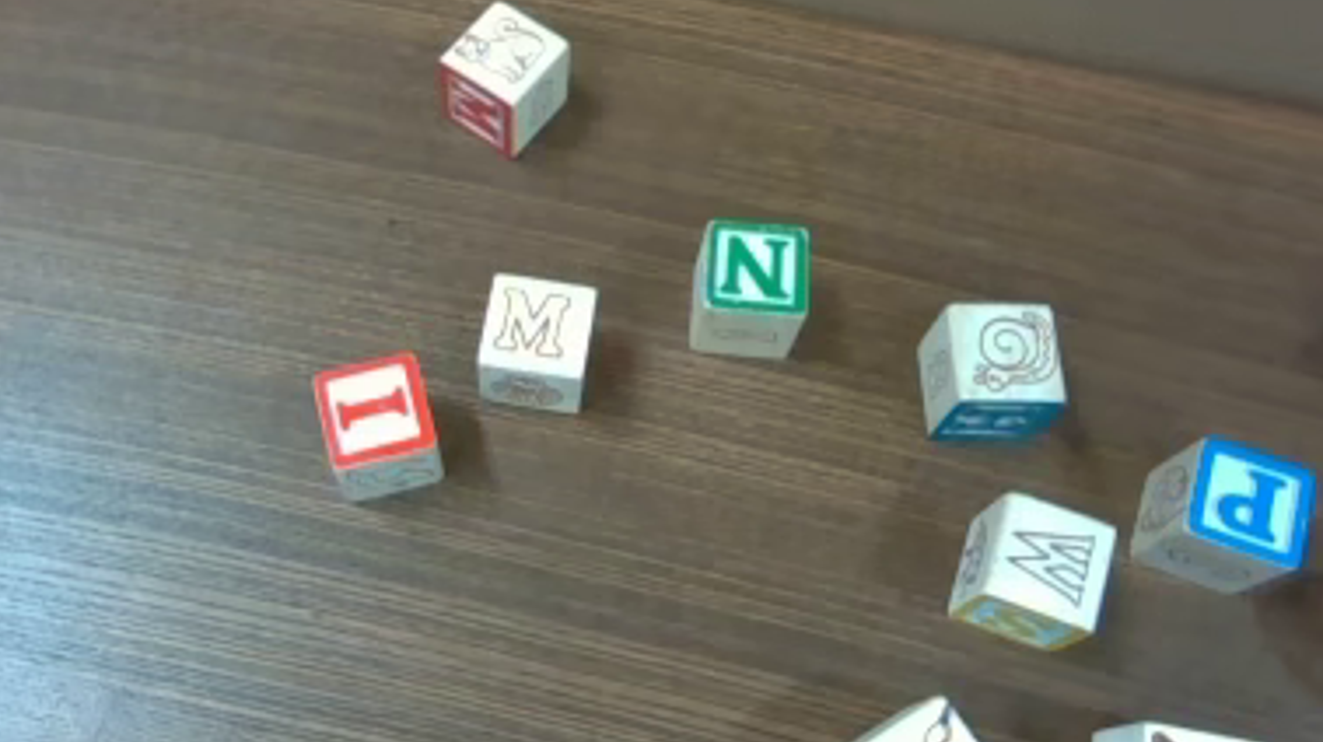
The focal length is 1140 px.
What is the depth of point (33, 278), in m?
0.37
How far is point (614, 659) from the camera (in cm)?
32.2
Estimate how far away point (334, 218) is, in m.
0.38
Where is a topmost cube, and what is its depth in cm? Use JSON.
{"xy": [502, 61], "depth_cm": 36.0}
